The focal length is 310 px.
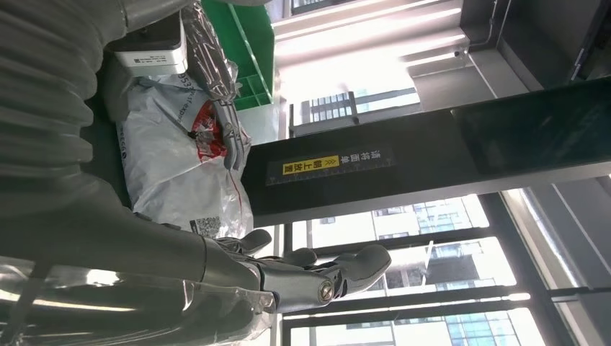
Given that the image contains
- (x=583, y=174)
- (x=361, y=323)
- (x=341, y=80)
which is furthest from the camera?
(x=341, y=80)

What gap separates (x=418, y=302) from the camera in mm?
2826

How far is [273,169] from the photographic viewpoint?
0.51 metres

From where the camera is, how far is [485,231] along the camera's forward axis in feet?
9.64

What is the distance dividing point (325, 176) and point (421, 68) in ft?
12.79

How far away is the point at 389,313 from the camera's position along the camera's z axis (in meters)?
2.84

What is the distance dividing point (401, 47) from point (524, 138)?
3.78 m

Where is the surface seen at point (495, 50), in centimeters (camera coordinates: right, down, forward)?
(224.1, -149.0, 360.7)

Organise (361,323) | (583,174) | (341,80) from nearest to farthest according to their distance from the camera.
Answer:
(583,174), (361,323), (341,80)

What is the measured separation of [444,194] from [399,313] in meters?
2.77

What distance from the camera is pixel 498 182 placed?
427 mm

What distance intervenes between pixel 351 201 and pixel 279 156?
5.75 inches

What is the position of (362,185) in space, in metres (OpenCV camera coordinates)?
(0.086, 0.013, 0.456)

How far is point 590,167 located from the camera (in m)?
0.41

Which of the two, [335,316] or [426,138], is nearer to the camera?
[426,138]

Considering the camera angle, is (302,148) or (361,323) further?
(361,323)

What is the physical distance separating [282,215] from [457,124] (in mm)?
300

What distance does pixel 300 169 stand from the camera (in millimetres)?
494

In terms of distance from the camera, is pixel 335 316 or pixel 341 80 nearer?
pixel 335 316

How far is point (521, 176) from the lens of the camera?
0.42 m

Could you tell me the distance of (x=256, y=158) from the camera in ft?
1.73

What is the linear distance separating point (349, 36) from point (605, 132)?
3849mm

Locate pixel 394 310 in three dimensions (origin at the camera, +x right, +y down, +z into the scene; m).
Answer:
(0.829, 1.229, 2.845)
